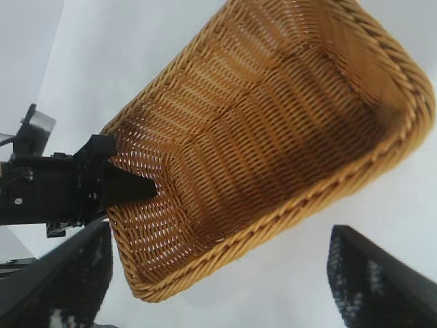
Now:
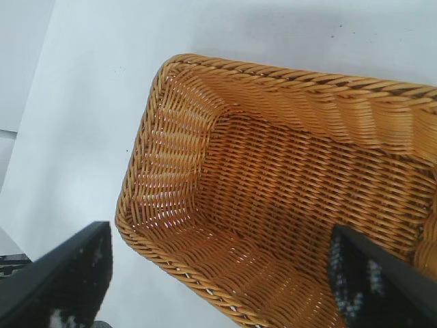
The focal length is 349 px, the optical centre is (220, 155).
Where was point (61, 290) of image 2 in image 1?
on the gripper
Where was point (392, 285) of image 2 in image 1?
on the gripper
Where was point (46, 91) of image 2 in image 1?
[55, 98]
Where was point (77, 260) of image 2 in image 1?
on the gripper
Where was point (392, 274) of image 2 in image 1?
on the gripper
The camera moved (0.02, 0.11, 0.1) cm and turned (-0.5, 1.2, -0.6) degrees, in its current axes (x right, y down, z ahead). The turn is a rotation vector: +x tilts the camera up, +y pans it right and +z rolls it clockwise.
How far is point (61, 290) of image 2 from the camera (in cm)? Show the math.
In image 1: it moves with the camera, so can't triangulate
Depth by eye ≈ 8.6 cm
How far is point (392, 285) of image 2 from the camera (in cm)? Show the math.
In image 1: it moves with the camera, so can't triangulate
Depth by eye ≈ 8.3 cm
